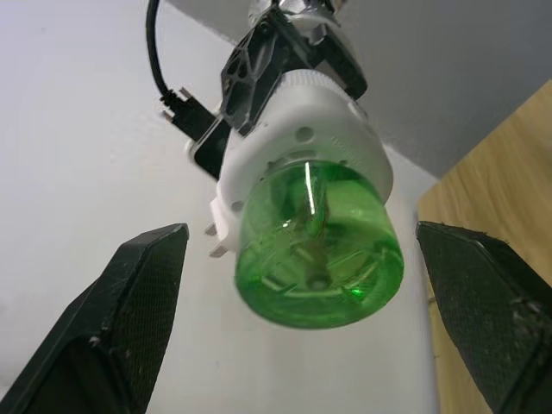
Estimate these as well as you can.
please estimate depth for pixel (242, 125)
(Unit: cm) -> approximately 12.6 centimeters
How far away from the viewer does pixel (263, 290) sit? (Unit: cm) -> approximately 9.4 centimeters
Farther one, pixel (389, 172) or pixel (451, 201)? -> pixel (451, 201)
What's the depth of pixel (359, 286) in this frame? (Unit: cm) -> approximately 9.6 centimeters
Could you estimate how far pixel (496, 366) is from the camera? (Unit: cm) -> approximately 6.7 centimeters
